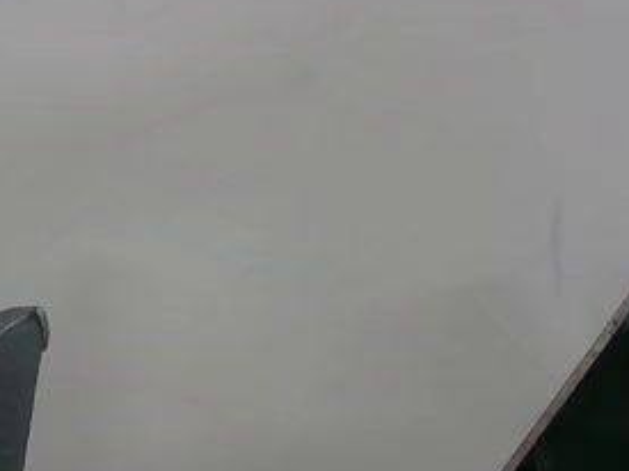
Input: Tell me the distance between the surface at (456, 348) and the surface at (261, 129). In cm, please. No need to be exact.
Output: 5 cm
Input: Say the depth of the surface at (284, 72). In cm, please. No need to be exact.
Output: 16 cm
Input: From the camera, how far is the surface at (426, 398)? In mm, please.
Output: 134 mm
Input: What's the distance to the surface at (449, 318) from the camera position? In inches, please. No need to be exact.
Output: 5 in
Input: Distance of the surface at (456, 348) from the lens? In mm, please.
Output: 137 mm
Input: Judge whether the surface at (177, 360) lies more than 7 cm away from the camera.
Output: yes
